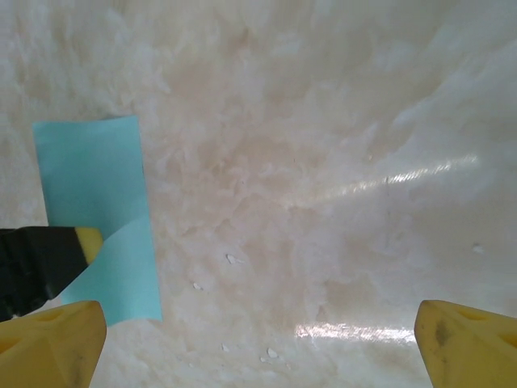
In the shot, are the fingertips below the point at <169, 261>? Yes.
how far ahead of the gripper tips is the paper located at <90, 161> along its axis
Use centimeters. 24.0 cm.
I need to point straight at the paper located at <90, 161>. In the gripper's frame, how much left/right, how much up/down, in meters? 0.172 m to the left, then 0.035 m down.
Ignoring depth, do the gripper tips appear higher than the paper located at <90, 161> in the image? No.
